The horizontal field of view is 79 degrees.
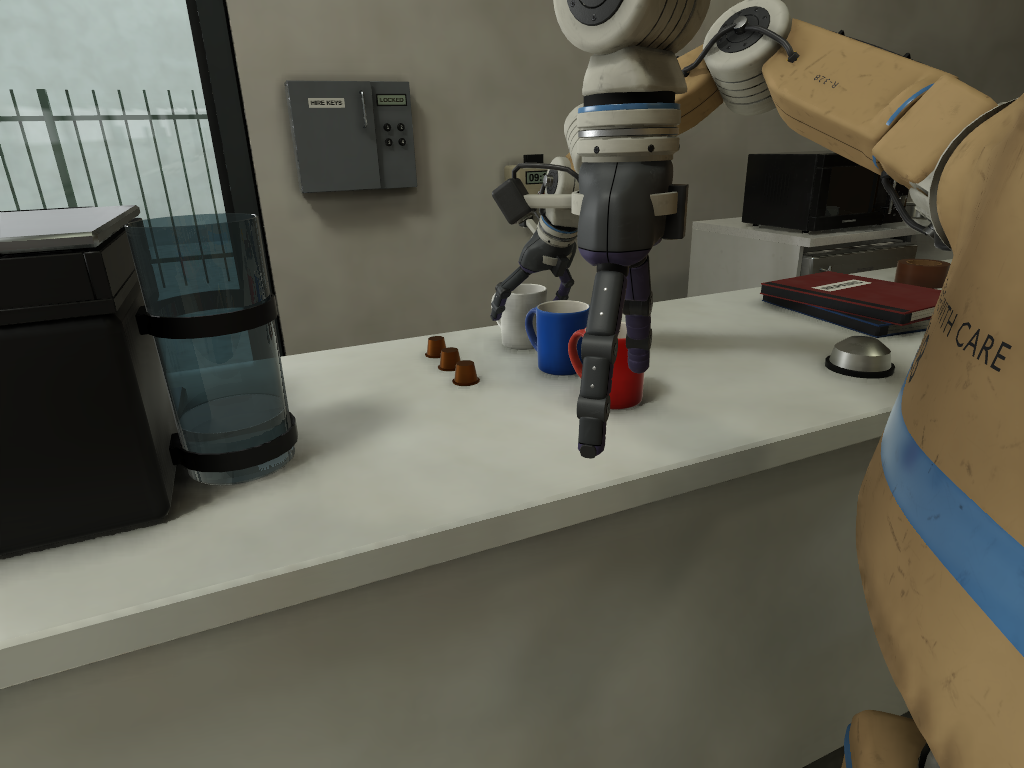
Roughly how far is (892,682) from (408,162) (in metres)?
2.098

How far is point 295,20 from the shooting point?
2.088 metres

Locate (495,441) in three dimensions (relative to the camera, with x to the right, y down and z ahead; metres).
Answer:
(-0.019, 0.066, 0.717)

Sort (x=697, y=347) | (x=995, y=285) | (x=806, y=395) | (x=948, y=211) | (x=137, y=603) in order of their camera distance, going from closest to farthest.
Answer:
(x=995, y=285) → (x=948, y=211) → (x=137, y=603) → (x=806, y=395) → (x=697, y=347)

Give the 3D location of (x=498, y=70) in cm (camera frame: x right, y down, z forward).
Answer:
(-5.2, -121.4, 240.7)

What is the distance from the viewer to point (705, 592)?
31.02 inches

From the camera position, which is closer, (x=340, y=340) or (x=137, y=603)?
(x=137, y=603)

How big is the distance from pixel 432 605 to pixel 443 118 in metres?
2.161

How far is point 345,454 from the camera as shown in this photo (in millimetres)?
697

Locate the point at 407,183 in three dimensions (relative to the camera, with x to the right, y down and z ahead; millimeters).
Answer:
(-392, -752, 2332)

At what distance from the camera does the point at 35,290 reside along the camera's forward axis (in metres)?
0.480

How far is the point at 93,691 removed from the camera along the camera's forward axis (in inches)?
19.98

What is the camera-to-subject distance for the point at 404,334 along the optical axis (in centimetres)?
259.5

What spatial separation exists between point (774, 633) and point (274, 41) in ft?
7.383

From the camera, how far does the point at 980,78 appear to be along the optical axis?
3.478m

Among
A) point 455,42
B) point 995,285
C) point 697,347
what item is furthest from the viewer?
point 455,42

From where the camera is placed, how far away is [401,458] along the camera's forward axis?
68.4cm

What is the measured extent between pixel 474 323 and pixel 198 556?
7.283 feet

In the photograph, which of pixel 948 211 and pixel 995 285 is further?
pixel 948 211

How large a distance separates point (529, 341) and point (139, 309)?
573 mm

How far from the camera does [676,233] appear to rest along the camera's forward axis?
37.0 cm

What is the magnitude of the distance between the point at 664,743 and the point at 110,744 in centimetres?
67.0

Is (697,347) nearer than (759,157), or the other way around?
(697,347)
